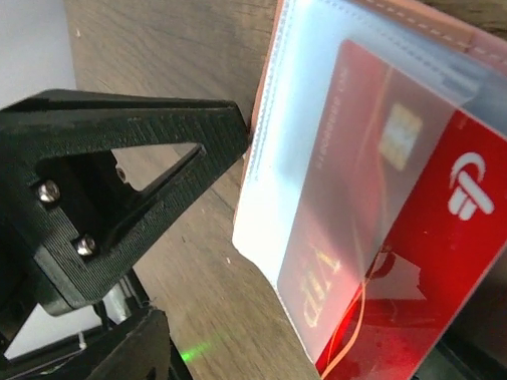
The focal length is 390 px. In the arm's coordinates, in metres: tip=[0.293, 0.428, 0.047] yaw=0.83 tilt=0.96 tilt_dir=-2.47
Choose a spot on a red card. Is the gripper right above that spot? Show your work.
Red card: at (417, 194)
Spot straight below the gripper: (330, 307)
Offset right in the picture ≈ 0.022 m
Offset up in the picture ≈ 0.038 m
Picture right, in the arm's axes = (cos(yaw), sin(yaw)) = (cos(0.83), sin(0.83)) = (0.675, 0.738)
Picture up, in the arm's axes = (-sin(yaw), cos(yaw)) = (-0.738, 0.675)
Move = offset right × picture right + offset up × picture up = 0.022 × (0.675, 0.738) + 0.038 × (-0.738, 0.675) = (-0.013, 0.042) m
New position = tip + move = (0.293, 0.428) + (-0.013, 0.042) = (0.280, 0.470) m
Distance to move = √((-0.013)² + 0.042²) = 0.044 m
Lined up (within 0.02 m)? 0.044 ≥ 0.02, so no
